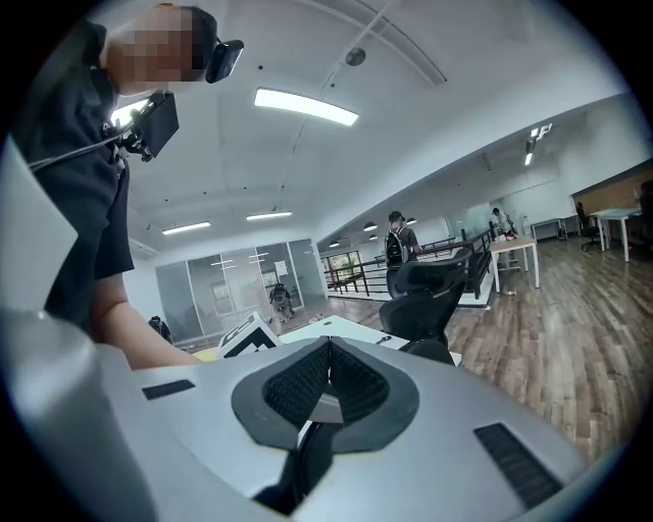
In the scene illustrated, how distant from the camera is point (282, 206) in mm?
5031

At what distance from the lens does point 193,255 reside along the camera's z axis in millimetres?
3654

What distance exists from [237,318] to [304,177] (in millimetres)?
4512

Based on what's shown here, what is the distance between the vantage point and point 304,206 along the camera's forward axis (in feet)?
18.487

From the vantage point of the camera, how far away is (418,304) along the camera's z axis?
59.1 cm

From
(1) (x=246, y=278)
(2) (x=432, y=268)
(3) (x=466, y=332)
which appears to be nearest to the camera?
(2) (x=432, y=268)

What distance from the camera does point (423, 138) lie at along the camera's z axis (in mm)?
1918

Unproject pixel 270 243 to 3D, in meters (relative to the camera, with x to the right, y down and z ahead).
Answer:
(-1.969, -0.591, 4.899)

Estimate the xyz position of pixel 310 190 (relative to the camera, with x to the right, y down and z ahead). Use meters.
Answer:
(-0.621, -2.261, 4.625)

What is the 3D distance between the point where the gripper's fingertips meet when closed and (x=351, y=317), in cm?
316.2

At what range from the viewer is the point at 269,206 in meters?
4.781

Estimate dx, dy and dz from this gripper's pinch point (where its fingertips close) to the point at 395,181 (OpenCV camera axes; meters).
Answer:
(1.250, -1.563, 2.515)

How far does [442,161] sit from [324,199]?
366.1 cm

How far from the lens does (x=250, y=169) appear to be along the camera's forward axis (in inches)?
116.26

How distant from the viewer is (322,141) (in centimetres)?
272.1

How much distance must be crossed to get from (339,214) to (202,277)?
4443mm

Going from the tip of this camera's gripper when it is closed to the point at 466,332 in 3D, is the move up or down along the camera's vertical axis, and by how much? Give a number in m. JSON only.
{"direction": "down", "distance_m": 0.782}

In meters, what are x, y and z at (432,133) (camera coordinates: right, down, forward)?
(1.643, -2.067, 1.774)

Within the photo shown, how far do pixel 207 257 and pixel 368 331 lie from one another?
4.971 m

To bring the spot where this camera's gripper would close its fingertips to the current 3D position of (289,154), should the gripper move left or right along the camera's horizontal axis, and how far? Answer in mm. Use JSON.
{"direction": "left", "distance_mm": 878}

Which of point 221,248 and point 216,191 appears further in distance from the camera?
point 221,248

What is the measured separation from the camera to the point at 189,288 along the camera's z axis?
346.9 centimetres

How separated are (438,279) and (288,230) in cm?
522.0

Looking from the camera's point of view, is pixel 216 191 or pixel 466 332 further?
pixel 216 191

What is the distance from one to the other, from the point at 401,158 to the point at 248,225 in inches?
181.98

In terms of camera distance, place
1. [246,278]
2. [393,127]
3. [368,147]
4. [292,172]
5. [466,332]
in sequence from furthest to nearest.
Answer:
[246,278] → [292,172] → [368,147] → [393,127] → [466,332]
